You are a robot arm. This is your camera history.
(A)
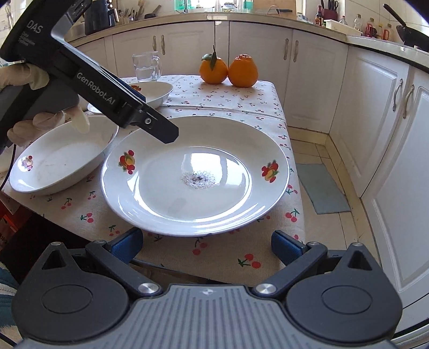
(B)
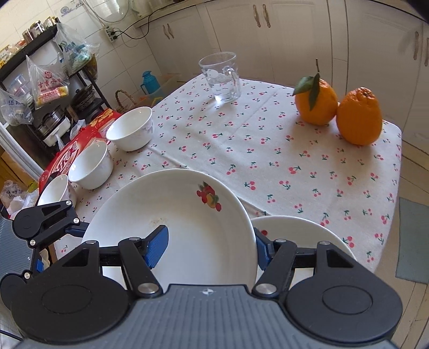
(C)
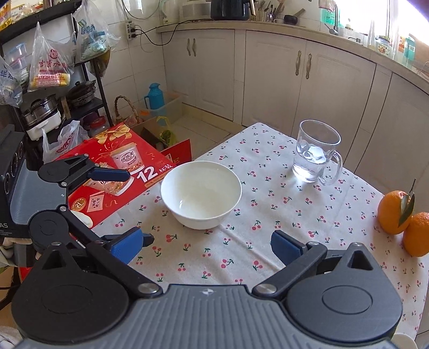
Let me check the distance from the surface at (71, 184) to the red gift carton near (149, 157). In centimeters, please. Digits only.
27.1
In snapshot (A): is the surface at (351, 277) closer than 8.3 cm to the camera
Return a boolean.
true
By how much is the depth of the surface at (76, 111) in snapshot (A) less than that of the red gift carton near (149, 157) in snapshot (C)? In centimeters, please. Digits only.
31.8
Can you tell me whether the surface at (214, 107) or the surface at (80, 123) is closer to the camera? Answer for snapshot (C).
surface at (80, 123)
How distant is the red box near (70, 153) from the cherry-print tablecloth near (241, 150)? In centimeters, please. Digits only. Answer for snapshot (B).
62.9
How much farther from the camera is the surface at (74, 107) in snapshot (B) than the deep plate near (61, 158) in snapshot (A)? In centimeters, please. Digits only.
97.0
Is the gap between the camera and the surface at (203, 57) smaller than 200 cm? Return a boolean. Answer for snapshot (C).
true
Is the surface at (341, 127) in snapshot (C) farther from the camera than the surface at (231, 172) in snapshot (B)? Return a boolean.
true
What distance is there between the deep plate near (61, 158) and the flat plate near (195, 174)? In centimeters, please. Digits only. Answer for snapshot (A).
21.2
